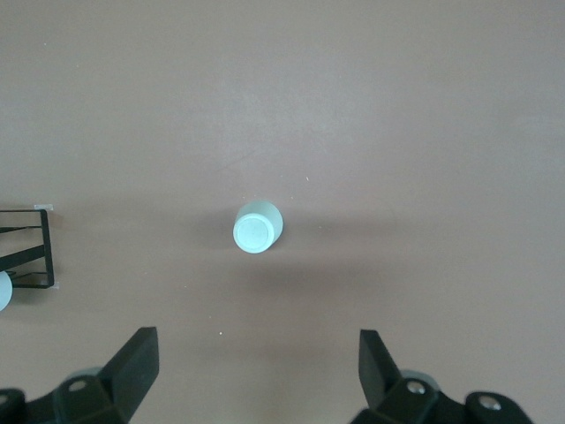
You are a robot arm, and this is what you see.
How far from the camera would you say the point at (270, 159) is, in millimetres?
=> around 534 mm
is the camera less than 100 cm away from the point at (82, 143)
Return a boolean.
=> true
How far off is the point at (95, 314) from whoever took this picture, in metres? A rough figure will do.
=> around 0.58 m
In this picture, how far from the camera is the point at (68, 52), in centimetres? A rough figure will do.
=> around 52 cm
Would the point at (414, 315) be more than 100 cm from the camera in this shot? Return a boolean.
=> false
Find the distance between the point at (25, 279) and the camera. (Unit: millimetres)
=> around 567 mm
